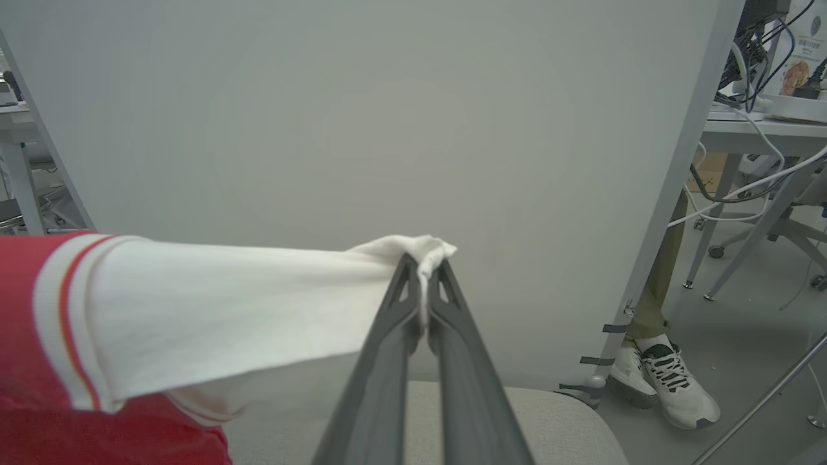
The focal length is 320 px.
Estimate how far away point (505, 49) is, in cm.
42.1
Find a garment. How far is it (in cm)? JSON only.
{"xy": [647, 327], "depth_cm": 81.9}
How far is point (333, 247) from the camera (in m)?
0.63
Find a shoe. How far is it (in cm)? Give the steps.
Location: (690, 407)
Edges: (659, 400), (694, 377)
Size in pixels = sqrt((694 - 659)^2 + (400 - 377)^2) = 42 px
Actual size ≈ 10.2 cm
Depth = focal length * actual size / size in pixels = 320 * 10.2 / 42 = 77.7 cm
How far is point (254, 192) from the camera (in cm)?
60.6
